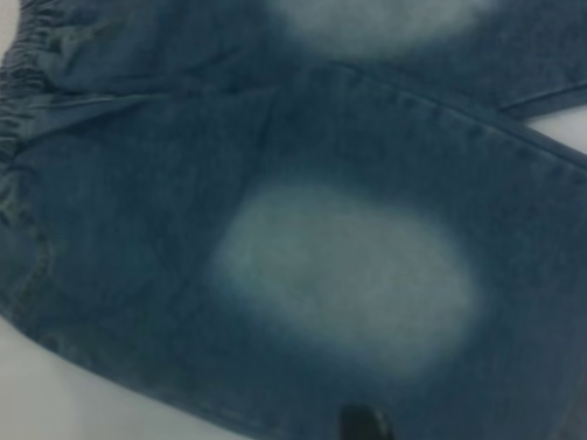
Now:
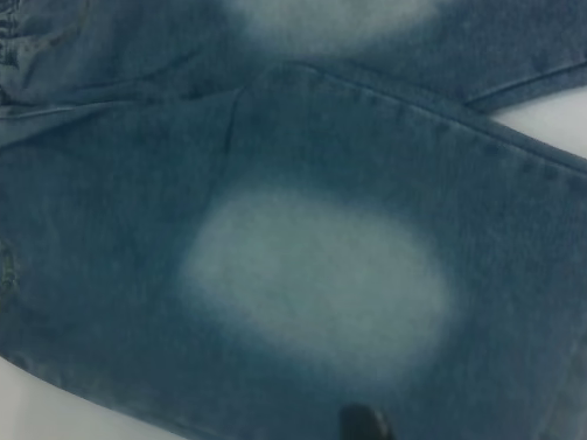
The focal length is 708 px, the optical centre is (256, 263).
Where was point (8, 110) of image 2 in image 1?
[51, 98]
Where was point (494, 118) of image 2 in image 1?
[528, 124]
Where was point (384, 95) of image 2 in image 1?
[419, 97]
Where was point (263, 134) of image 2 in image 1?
[298, 131]
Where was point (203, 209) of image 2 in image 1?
[237, 201]
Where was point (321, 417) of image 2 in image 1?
[344, 405]
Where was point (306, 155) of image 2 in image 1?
[340, 153]
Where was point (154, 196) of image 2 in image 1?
[189, 187]
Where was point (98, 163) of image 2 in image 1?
[136, 154]
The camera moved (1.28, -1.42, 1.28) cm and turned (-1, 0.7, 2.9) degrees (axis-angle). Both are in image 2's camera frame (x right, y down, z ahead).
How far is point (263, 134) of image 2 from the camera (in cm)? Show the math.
Match in image 1: (298, 131)
Lens distortion: small
Without the rotation = (298, 131) rotated by (1, -0.7, -2.9) degrees = (282, 117)
Disparity in x = 282 − 263 = 19 px
Pixels from centre = 282 − 256 = 26 px
Depth = (focal length × move right − pixels from centre × move ahead) / disparity = (708 × 1.28 − 26 × 1.28) / 19 = (906.24 − 33.28) / 19 = 872.96 / 19 = 45.9 cm
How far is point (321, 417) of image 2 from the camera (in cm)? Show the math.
Match in image 1: (344, 405)
Lens distortion: small
Without the rotation = (344, 405) rotated by (1, -0.7, -2.9) degrees = (342, 388)
Disparity in y = 388 − 417 = -29 px
Pixels from centre = 388 − 263 = 125 px
Depth = (focal length × move down − pixels from centre × move ahead) / disparity = (708 × (-1.42) − 125 × 1.28) / (-29) = (-1005.36 − 160) / (-29) = -1165.36 / (-29) = 40.2 cm
